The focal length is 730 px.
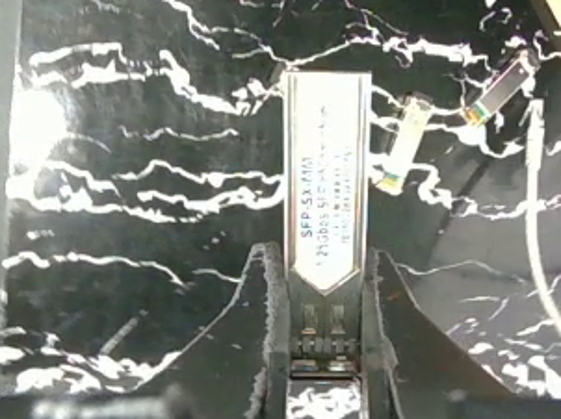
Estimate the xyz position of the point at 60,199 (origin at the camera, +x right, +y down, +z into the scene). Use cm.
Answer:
(-11.1, -0.6, 37.7)

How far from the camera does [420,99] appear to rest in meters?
0.409

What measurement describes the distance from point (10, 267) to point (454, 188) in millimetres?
249

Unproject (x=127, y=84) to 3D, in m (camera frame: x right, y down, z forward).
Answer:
(-0.078, -0.064, 0.376)

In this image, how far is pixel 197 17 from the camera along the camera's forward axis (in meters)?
0.380

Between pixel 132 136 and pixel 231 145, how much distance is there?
51 millimetres

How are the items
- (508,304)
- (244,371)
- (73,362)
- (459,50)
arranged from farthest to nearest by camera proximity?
(508,304)
(459,50)
(73,362)
(244,371)

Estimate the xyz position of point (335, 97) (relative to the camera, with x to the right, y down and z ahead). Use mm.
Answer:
(9, -18, 117)

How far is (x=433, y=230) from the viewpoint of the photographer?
432 mm

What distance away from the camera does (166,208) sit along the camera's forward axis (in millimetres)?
391

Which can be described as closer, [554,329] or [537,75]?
[537,75]

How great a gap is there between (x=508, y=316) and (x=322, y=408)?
131 millimetres

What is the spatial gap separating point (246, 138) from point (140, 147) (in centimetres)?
5.6

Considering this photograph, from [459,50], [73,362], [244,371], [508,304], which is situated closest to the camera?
[244,371]

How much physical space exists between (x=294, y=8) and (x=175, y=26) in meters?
0.065

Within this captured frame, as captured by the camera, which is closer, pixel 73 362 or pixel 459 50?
pixel 73 362

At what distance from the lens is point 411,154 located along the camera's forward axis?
1.361 ft

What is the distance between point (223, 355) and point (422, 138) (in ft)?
1.136

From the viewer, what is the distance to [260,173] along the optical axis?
1.315ft

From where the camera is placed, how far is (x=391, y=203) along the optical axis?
16.63 inches

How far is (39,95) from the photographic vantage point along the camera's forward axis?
0.368 m

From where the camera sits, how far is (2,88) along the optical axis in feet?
1.199

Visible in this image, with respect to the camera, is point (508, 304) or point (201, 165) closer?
point (201, 165)
